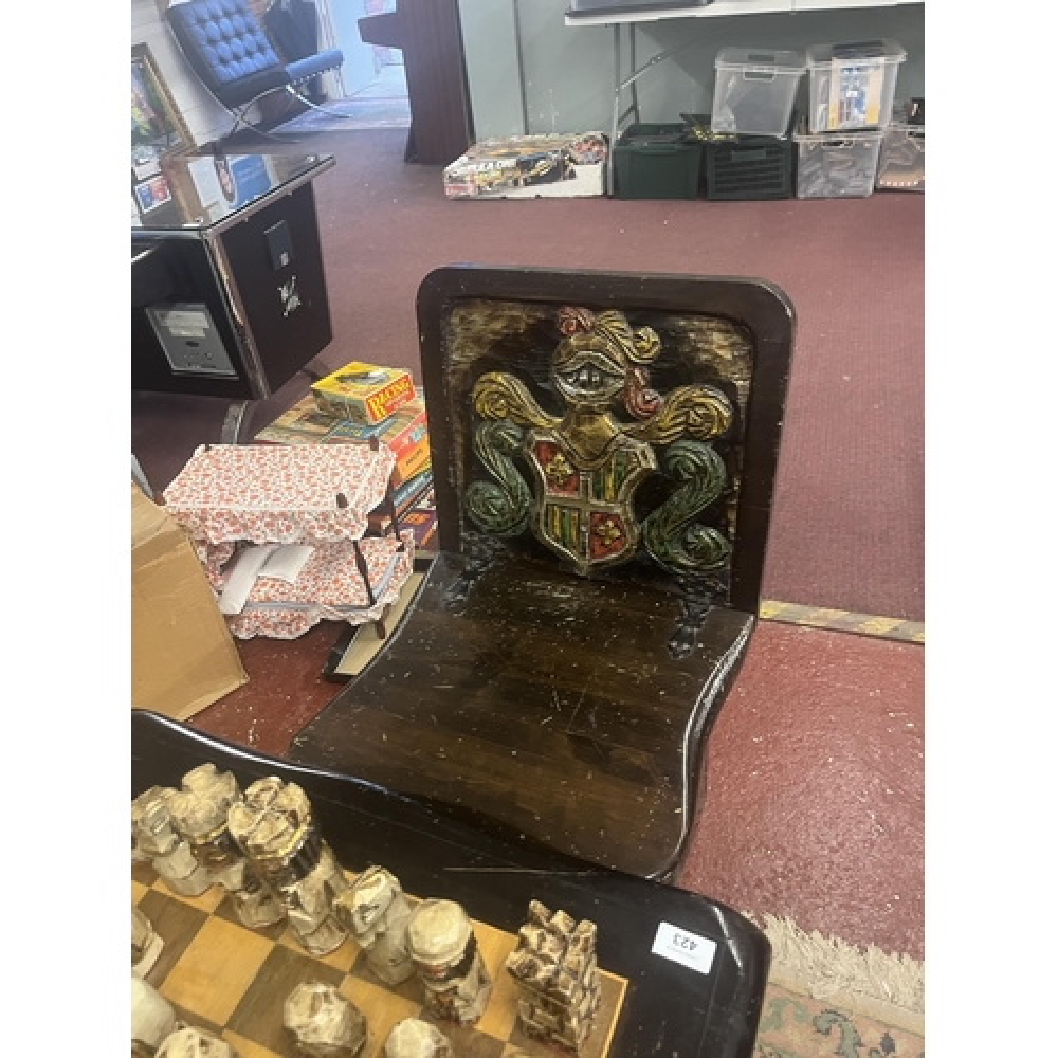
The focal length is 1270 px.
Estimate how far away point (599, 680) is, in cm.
225.3
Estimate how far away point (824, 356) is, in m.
3.733
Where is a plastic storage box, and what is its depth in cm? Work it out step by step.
Pixel: (851, 85)
Endpoints: (809, 123), (898, 45)
Span in pixels = sqrt((898 - 809)^2 + (123 - 45)^2) = 118 px
Physical span ≈ 42.1 cm
Distance from the camera = focal length * physical span / span in pixels = 1270 * 42.1 / 118 = 453.1 cm
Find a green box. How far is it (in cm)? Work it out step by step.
Pixel: (657, 163)
Endpoints: (614, 159), (701, 168)
Span in pixels = sqrt((701 - 614)^2 + (168 - 159)^2) = 87 px
Physical span ≈ 33.3 cm
Distance from the camera = focal length * physical span / span in pixels = 1270 * 33.3 / 87 = 486.1 cm
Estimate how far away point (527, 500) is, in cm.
233.8
